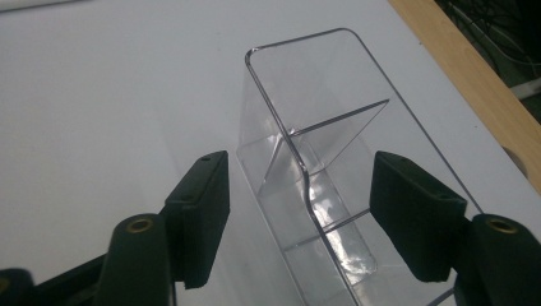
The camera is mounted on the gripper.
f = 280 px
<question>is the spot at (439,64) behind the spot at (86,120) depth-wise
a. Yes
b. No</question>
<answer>a</answer>
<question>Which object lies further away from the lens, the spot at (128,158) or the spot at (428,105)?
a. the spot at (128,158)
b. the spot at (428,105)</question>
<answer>b</answer>
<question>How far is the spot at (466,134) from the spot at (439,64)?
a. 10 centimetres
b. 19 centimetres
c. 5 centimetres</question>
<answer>a</answer>
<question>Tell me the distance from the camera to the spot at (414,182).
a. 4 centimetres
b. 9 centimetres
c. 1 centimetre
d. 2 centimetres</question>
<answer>b</answer>
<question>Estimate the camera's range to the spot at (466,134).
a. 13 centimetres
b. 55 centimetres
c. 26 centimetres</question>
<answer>c</answer>
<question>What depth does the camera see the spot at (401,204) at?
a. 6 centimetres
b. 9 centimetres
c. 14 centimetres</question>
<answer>b</answer>
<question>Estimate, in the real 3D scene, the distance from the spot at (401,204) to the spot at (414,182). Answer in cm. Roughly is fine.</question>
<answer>1 centimetre</answer>
